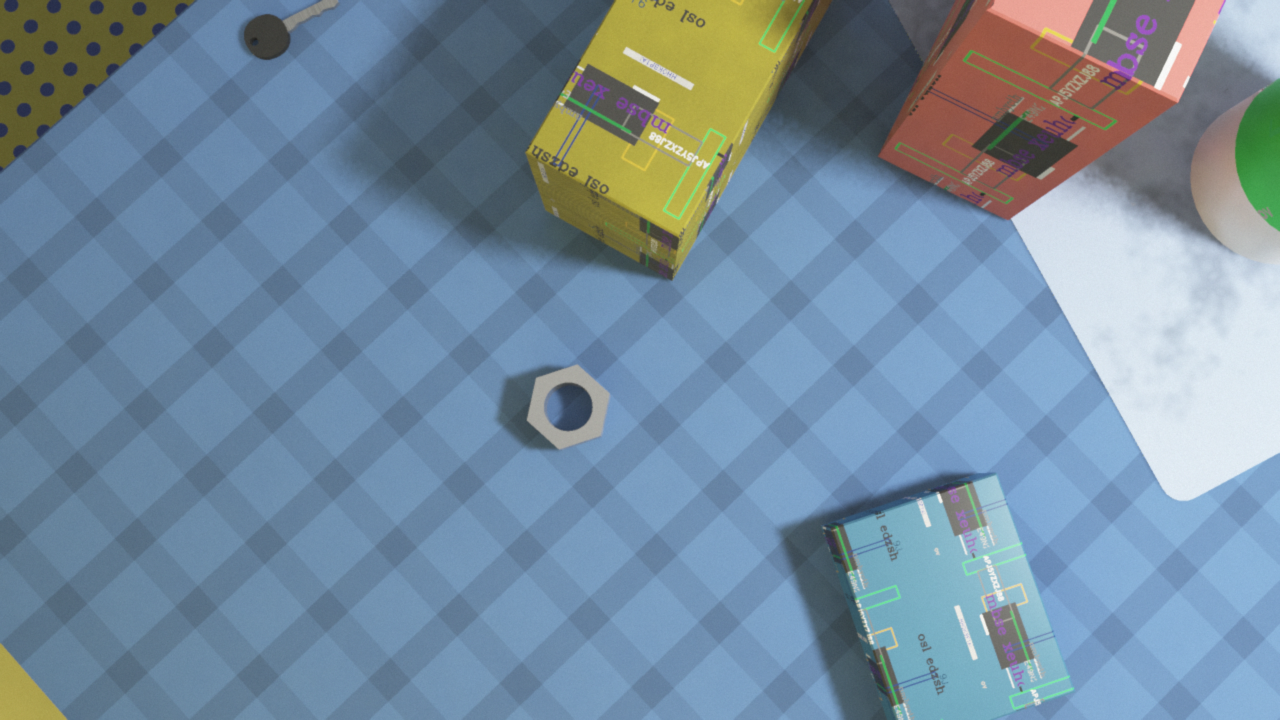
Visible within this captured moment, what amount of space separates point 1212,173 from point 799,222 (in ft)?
0.582

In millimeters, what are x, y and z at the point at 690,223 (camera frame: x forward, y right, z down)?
(444, 19, -51)

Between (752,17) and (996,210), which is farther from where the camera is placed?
(996,210)

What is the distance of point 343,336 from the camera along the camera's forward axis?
0.524 meters

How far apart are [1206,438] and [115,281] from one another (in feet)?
1.595

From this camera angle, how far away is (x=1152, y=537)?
1.692ft

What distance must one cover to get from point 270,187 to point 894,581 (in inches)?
12.64

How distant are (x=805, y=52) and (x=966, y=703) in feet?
0.952

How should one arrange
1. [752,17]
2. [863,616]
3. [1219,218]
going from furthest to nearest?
[1219,218] > [863,616] > [752,17]

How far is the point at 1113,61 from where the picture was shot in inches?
14.26

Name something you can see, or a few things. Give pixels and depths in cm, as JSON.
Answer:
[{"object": "nut", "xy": [549, 388], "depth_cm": 50.5}]

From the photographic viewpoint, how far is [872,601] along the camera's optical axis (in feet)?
1.592

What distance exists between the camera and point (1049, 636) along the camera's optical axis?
48.4 centimetres

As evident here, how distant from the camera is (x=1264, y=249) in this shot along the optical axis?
510 mm

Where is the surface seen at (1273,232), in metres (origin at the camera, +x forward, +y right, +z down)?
(0.491, 0.263, -0.053)

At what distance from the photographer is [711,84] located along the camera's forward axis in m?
0.436

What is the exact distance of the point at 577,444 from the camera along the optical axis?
20.18 inches

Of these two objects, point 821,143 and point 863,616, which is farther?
point 821,143
